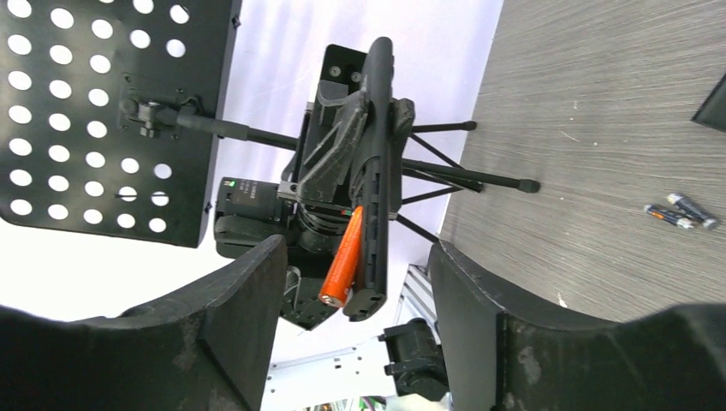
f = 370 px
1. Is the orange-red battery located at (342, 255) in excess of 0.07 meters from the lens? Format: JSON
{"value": true}
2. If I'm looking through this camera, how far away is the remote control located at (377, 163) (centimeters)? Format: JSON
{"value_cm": 16}
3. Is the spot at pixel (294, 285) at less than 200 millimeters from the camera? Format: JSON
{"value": false}
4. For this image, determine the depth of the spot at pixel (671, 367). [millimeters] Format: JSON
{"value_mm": 38}
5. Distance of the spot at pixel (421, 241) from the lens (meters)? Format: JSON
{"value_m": 0.82}
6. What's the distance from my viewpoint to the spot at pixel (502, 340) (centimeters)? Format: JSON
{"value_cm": 7}
